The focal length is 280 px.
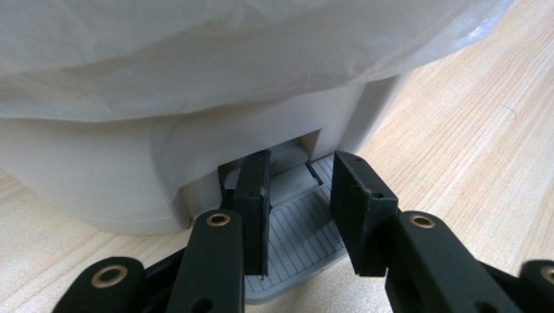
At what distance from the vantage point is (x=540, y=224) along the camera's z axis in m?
0.13

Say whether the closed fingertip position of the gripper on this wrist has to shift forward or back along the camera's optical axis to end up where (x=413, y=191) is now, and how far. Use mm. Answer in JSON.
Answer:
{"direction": "forward", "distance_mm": 20}

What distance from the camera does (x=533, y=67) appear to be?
0.20m

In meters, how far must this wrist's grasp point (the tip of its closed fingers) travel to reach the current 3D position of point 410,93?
0.11

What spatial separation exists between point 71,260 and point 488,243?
0.550 ft

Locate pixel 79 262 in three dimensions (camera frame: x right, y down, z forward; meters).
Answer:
(-0.074, 0.040, 0.105)

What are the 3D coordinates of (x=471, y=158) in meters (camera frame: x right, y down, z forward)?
(0.101, 0.001, 0.147)

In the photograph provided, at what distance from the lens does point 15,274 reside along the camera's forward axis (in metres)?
0.10

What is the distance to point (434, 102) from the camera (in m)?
0.17

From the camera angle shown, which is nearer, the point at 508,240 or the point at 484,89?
the point at 508,240

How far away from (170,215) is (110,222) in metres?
0.02

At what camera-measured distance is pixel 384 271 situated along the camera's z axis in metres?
0.08

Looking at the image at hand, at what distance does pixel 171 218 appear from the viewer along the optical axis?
0.08 meters

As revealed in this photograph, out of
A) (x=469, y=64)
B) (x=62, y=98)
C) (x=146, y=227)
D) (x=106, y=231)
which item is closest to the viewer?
(x=62, y=98)

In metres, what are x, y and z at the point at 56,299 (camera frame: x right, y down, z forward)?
(-0.076, 0.049, 0.097)

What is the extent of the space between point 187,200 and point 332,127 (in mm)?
51

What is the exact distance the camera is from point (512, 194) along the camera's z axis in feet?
0.45

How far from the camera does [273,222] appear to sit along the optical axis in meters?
0.10

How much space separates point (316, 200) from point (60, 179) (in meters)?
0.07

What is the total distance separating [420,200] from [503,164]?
0.184 feet

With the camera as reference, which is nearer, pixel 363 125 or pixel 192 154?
pixel 192 154

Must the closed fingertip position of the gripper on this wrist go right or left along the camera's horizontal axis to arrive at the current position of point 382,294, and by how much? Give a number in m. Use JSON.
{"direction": "right", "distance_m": 0.030}

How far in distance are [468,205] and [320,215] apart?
0.08m

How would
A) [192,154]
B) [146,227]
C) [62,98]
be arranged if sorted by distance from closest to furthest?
[62,98] < [192,154] < [146,227]

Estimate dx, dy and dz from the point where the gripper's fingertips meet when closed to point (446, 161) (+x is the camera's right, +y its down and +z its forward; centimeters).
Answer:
(7.7, -0.5, 3.2)

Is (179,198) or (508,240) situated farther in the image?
(508,240)

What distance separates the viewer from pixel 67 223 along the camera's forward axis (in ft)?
0.37
